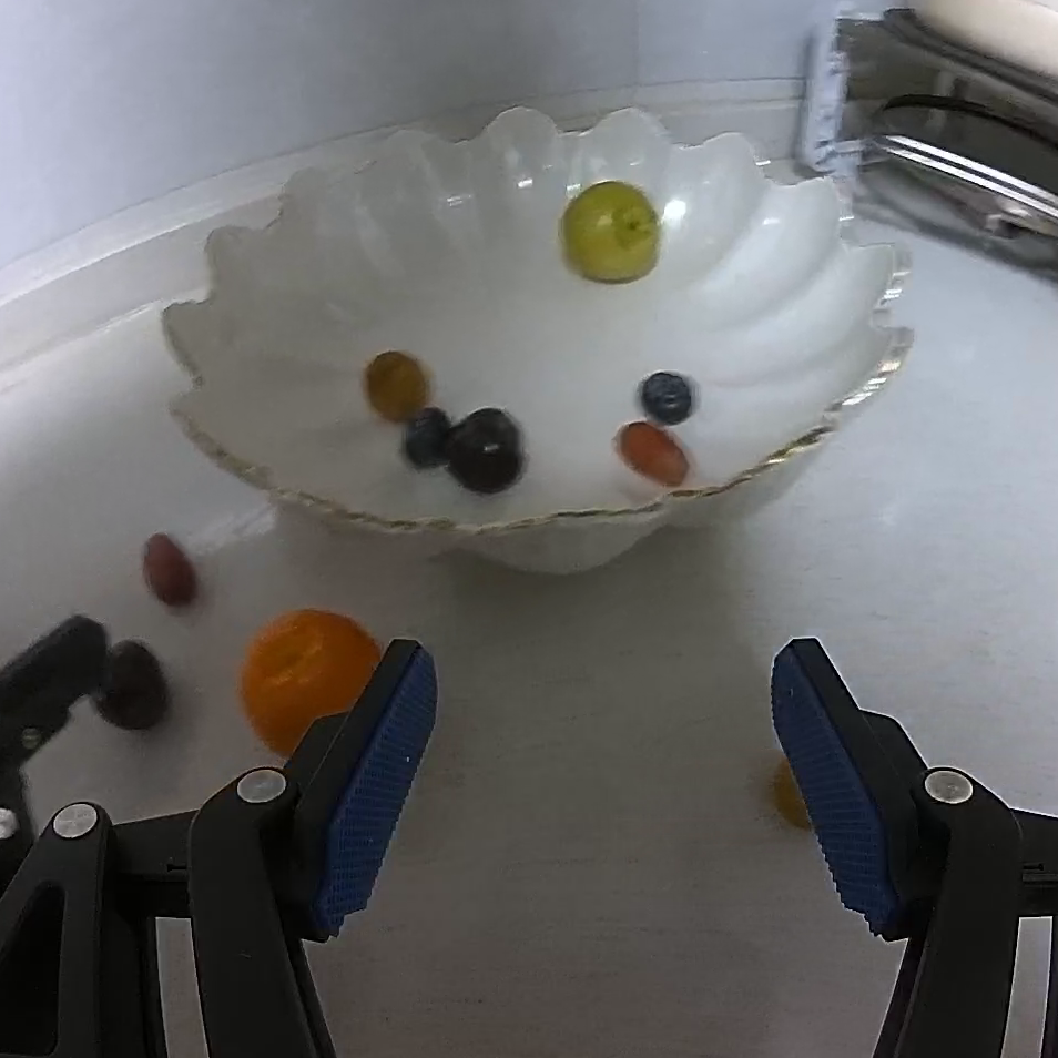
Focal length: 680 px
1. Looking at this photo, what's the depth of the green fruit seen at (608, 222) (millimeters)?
301 mm
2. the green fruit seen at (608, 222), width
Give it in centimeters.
4.6 cm
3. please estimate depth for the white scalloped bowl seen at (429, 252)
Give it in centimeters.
32.9 cm
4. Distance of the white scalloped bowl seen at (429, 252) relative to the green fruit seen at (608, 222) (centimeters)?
9.5 cm
